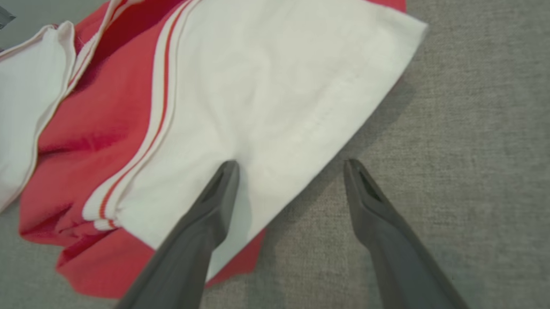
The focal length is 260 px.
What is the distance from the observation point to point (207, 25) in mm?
131

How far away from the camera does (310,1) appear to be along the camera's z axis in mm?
111

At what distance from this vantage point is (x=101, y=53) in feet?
0.543

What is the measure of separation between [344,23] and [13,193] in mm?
193

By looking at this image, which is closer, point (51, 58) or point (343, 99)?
point (343, 99)

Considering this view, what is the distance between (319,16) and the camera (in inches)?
4.22

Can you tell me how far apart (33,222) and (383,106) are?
0.183 m

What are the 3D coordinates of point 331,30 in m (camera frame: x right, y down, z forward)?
(0.023, -0.050, 0.104)

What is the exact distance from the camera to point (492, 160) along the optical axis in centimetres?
9.8

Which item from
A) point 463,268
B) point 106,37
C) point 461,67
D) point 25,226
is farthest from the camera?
point 106,37

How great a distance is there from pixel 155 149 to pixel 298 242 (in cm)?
7.7

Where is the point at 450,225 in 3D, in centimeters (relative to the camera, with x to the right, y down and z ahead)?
(6.5, 2.7, 9.7)

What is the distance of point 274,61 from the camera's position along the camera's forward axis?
112 millimetres

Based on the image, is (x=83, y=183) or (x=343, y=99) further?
(x=83, y=183)

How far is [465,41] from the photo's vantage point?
11.6cm

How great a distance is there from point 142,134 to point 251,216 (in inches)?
2.87

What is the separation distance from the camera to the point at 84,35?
17.4 centimetres

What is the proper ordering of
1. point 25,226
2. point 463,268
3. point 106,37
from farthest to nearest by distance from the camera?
point 106,37 > point 25,226 > point 463,268

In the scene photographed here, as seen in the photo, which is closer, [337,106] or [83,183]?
[337,106]

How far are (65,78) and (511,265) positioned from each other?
0.250m

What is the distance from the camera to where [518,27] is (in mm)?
110

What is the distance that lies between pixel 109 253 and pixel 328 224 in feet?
0.315

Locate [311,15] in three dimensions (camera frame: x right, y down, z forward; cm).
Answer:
(1.6, -5.9, 10.9)
